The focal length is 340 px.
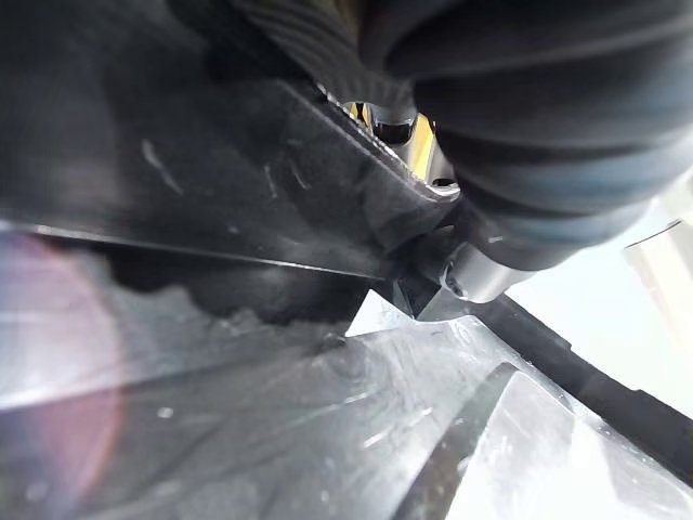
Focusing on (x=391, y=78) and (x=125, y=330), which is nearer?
(x=391, y=78)

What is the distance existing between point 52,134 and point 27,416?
6.0cm

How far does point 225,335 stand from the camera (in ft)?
0.376

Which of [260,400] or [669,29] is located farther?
[260,400]

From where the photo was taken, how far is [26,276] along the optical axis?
0.084 m

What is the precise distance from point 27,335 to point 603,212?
141mm

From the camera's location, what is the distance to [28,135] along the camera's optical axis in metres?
0.074

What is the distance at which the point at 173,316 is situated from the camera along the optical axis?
10.6 cm

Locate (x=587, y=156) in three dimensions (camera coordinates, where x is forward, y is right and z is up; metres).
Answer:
(0.064, 0.043, 0.023)

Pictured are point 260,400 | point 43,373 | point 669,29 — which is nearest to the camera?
point 669,29

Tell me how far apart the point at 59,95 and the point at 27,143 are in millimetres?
13

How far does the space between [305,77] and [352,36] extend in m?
0.014

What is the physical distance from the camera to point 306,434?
4.21 inches

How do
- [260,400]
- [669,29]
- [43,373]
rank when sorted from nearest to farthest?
1. [669,29]
2. [43,373]
3. [260,400]

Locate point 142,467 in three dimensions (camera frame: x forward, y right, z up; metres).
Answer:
(0.075, -0.046, -0.040)

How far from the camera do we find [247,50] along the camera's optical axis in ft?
0.230

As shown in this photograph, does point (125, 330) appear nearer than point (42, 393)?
No

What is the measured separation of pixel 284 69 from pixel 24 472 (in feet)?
0.311

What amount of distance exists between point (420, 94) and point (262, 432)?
0.095m

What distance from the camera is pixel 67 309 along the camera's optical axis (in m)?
0.086

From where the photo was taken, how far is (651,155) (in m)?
0.069

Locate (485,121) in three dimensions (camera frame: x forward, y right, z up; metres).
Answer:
(0.063, 0.024, 0.029)

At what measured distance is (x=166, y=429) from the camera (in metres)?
0.082
